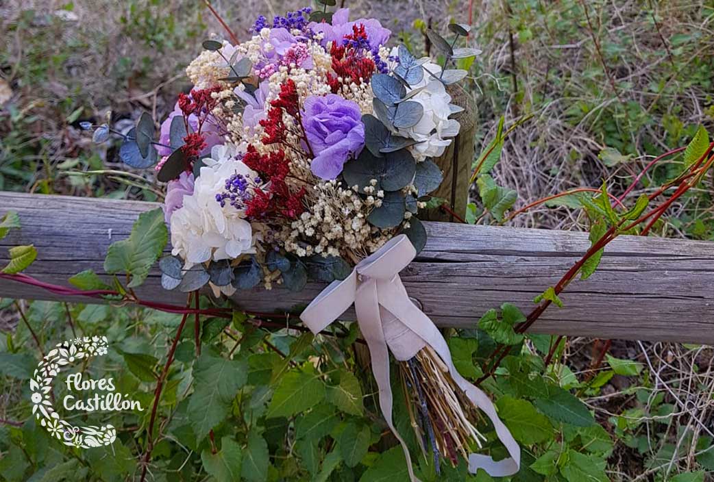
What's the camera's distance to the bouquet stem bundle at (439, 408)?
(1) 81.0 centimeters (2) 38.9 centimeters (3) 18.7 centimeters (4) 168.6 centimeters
(1)
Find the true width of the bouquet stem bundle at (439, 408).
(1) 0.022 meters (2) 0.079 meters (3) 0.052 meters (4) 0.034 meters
(3)
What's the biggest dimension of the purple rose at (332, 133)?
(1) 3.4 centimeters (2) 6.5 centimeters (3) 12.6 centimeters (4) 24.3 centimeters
(2)
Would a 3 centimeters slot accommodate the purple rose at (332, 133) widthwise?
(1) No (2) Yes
(1)
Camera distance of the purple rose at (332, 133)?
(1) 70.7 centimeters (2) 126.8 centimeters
(1)
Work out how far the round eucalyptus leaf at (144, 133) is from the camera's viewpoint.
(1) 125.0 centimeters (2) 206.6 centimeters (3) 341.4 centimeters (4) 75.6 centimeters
(4)
